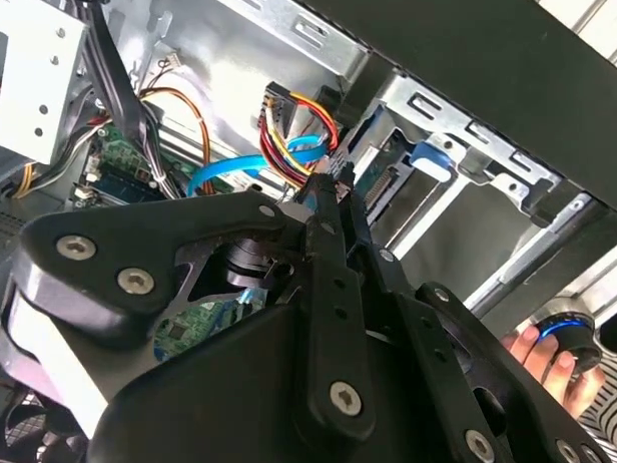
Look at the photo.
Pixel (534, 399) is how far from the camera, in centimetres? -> about 9.0 centimetres
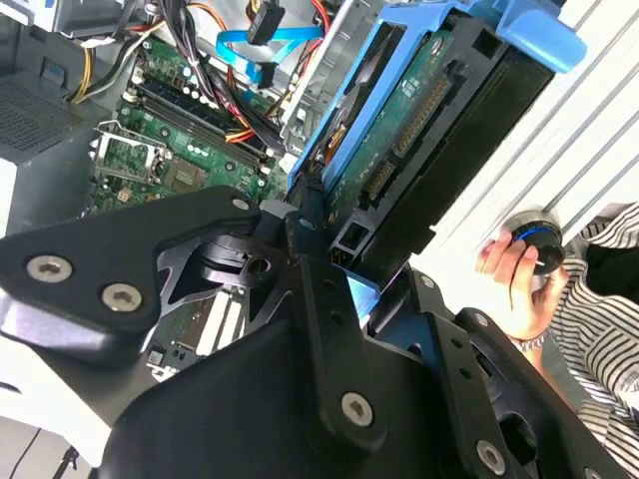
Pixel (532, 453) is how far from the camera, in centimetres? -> about 8.7 centimetres
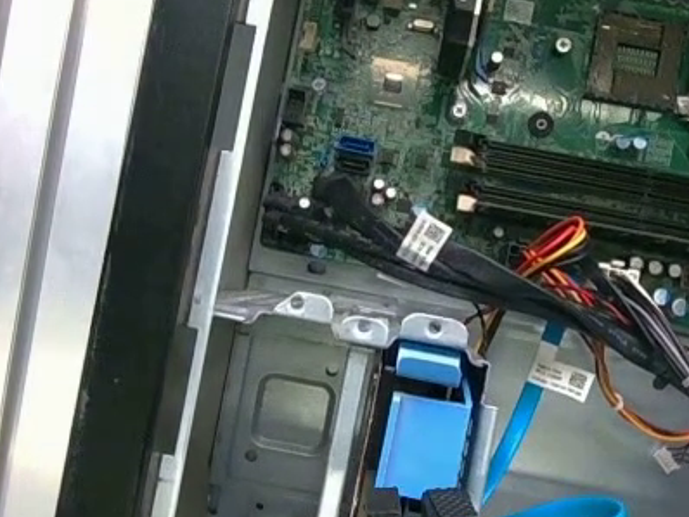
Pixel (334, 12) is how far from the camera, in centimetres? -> about 32.1 centimetres
